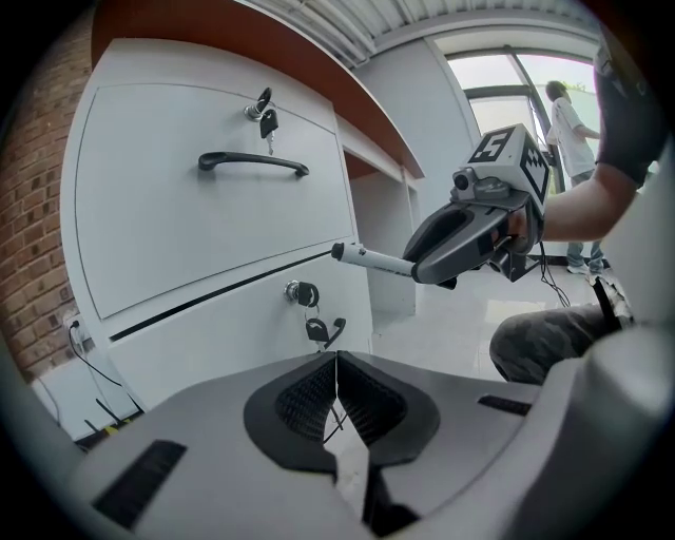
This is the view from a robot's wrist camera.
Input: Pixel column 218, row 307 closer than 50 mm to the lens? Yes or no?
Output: No.
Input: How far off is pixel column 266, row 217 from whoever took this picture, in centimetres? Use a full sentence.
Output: Relative to the camera, pixel column 266, row 217 sits at a depth of 13.9 cm.
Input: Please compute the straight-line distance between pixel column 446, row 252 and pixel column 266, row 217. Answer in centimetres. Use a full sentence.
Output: The estimated distance from pixel column 266, row 217 to pixel column 446, row 252 is 16.3 cm.
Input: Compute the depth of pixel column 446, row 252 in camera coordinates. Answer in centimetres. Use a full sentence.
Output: The camera is separated from pixel column 446, row 252 by 11.8 cm.
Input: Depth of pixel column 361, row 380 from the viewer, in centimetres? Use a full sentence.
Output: Along the camera's viewing axis, pixel column 361, row 380 is 7.7 cm out.
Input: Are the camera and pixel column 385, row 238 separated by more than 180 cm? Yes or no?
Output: No.
